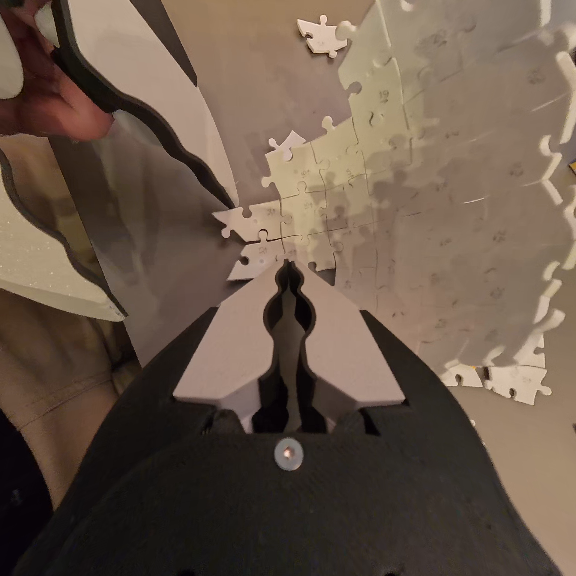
Q1. What's the camera depth reading for point (185, 104) (cm)? A rough figure will do. Number only.
A1. 10

Q2. Tell me the distance from the viewpoint to the grey table @ (265, 78). (in cm) A rough figure will do. Number only.
A2. 17

Q3. which of point (4, 556) and point (154, 370) does the camera see from farther away
A3. point (4, 556)

Q4. Where along the depth axis is point (86, 199), counting from the camera (cm)? A rough figure will do. Number only.
A4. 15

Q5. between point (442, 351) and point (435, 516) which is further from camera
A5. point (442, 351)

Q6. Range to point (363, 531) (cm)? A rough figure will do. Number only.
A6. 4

